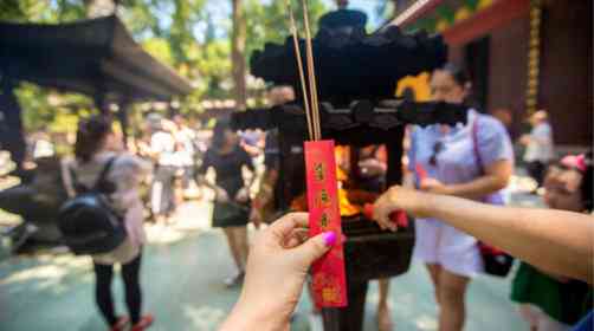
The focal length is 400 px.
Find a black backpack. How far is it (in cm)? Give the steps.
Location: (91, 218)
Edge pixels: (89, 253), (111, 157)
Span in pixels = sqrt((111 - 89)^2 + (253 - 157)^2) = 98 px
Real span ≈ 66.0 cm
Depth = focal length * real span / span in pixels = 400 * 66.0 / 98 = 269.4 cm
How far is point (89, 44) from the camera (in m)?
2.276
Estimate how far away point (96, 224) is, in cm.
270.8
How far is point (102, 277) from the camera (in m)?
3.014
